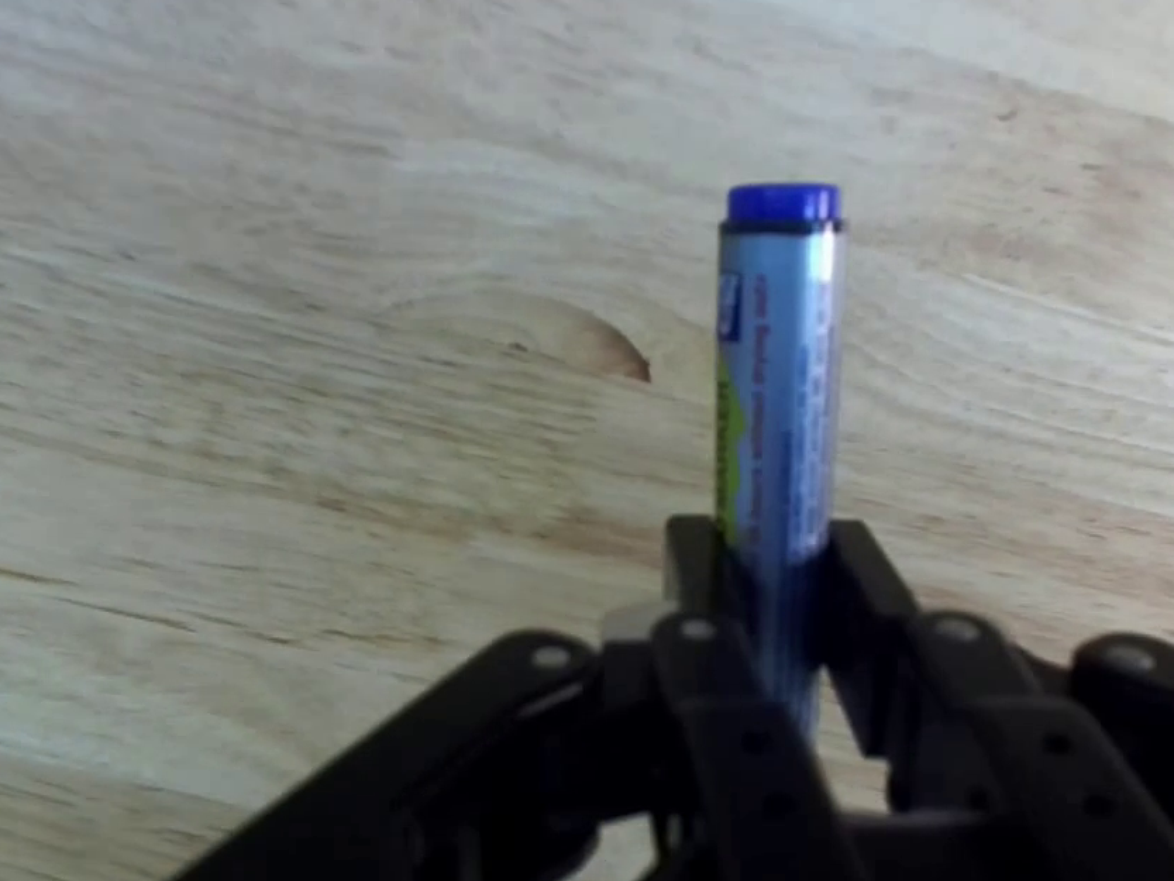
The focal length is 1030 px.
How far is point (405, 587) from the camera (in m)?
0.300
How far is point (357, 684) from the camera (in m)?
0.305
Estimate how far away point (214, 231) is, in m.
0.280
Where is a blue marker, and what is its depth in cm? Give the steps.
Pixel: (780, 230)
Endpoints: (717, 457), (832, 460)
Size in the image = √((832 − 717)² + (460 − 457)²) = 115 px
True size ≈ 1.7 cm
Depth = focal length × true size / size in the image = 1030 × 1.7 / 115 = 15.2 cm
